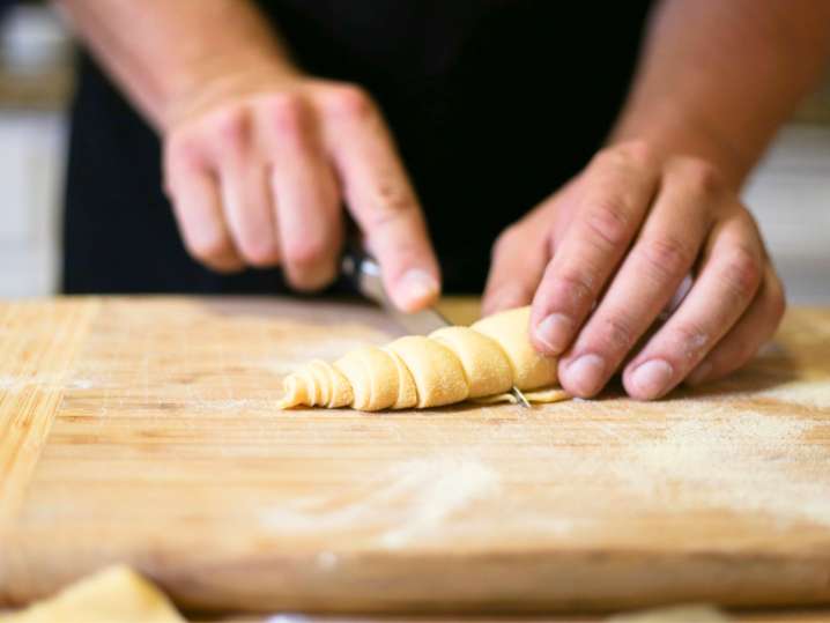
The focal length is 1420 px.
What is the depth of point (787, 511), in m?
0.376
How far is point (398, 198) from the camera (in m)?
0.517
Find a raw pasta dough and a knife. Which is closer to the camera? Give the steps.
Raw pasta dough: at (431, 370), depth ≈ 43.4 cm
Knife: at (407, 320), depth ≈ 51.3 cm
Compare the depths: 43.4 < 51.3
Closer: raw pasta dough
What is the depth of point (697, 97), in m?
0.574
